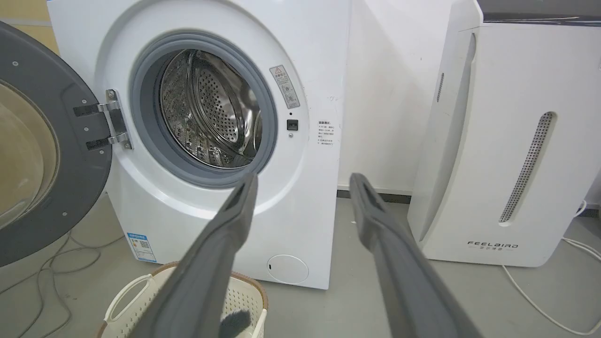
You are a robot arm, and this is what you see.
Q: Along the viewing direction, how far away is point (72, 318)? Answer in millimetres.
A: 569 millimetres
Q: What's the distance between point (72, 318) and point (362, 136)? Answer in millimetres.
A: 1068 millimetres
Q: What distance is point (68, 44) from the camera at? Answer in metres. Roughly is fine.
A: 0.45 metres
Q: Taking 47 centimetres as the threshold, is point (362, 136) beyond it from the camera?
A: Yep
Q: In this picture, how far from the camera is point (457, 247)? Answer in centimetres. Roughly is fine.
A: 69 centimetres
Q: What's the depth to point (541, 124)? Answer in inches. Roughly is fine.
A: 20 inches
